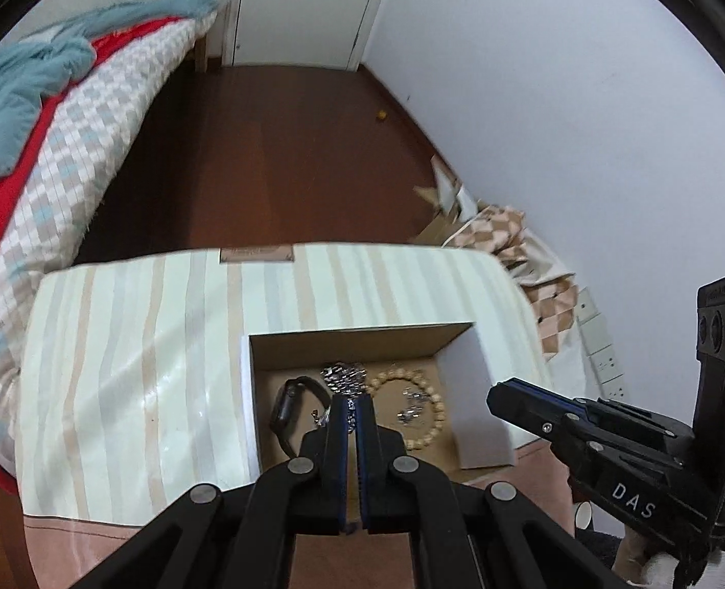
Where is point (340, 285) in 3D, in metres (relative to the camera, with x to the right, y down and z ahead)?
(-0.021, -0.009, 0.301)

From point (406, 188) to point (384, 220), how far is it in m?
0.234

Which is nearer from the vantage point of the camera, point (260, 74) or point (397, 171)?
point (397, 171)

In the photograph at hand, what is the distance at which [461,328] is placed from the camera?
240mm

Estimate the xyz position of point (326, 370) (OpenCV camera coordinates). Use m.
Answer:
(-0.029, 0.061, 0.248)

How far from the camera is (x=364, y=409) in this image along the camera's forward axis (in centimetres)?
10.7

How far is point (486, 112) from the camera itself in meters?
0.949

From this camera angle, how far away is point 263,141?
109.2cm

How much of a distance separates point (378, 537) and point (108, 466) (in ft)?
0.733

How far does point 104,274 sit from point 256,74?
182.2 centimetres

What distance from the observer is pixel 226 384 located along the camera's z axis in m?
0.222

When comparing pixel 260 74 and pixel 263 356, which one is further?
pixel 260 74

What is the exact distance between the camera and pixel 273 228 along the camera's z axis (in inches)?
34.61

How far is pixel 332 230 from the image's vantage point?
0.938 meters

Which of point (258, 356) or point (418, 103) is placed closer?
point (258, 356)

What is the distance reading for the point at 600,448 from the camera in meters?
0.081

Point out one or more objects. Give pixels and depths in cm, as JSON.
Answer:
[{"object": "striped cloth", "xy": [141, 342], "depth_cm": 21.3}, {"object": "open cardboard box", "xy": [468, 332], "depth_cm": 24.1}]

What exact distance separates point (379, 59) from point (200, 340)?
6.689 ft
